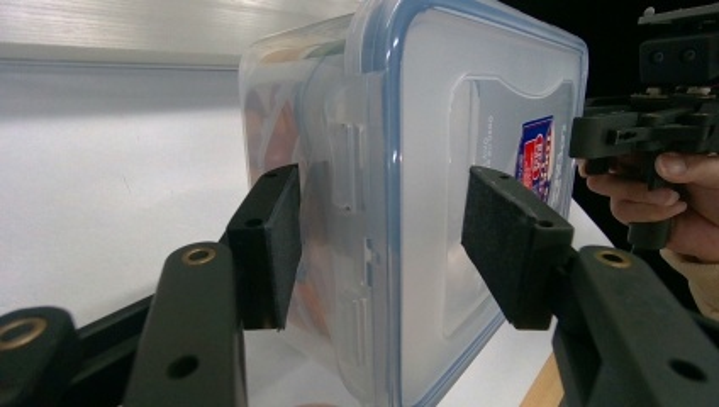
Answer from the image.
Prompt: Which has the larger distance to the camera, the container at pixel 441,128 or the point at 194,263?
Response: The container at pixel 441,128.

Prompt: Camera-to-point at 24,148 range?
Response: 17 centimeters.

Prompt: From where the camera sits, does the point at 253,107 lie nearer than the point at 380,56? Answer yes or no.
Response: No.

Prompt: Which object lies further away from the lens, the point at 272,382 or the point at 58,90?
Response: The point at 58,90.

